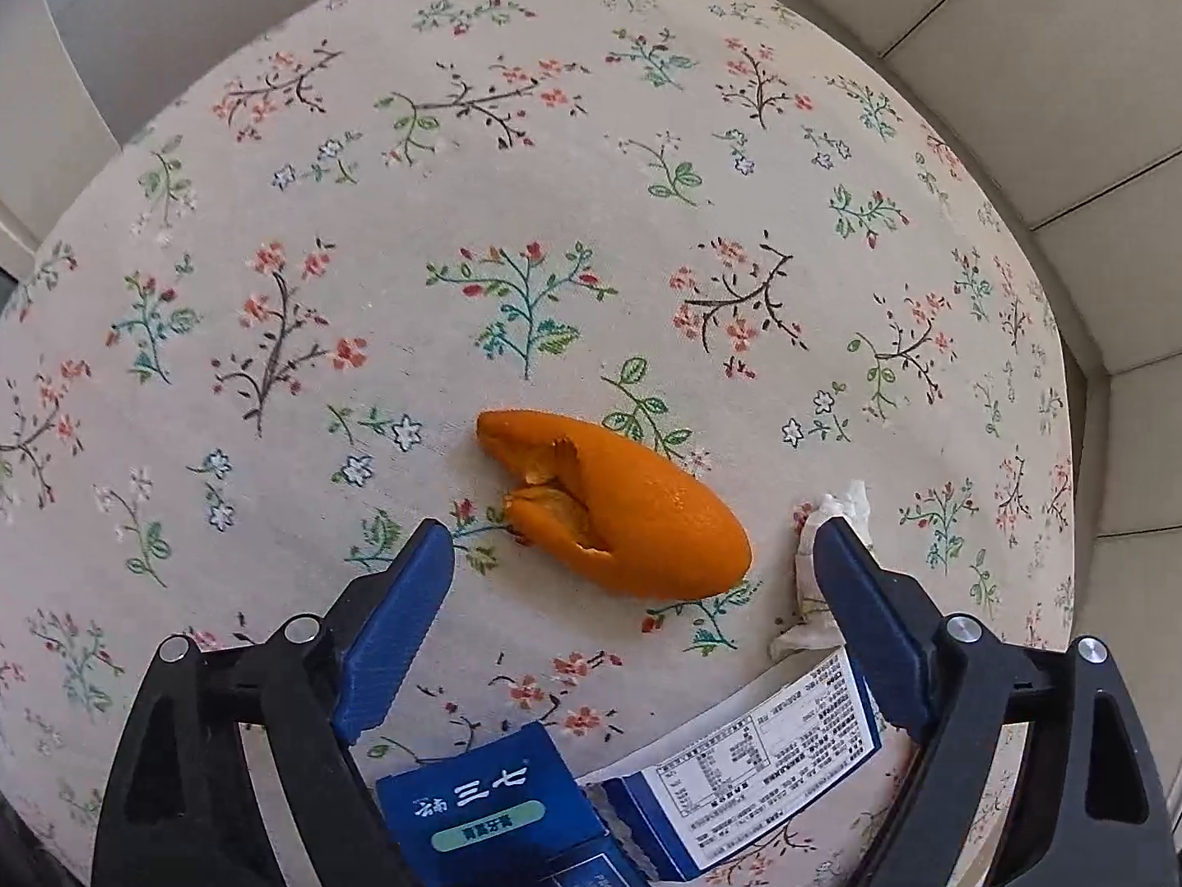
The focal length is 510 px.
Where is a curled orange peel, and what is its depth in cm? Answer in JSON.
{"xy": [597, 499], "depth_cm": 13.2}
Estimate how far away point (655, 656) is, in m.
0.146
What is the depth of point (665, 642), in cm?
14.8
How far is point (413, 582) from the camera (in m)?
0.088
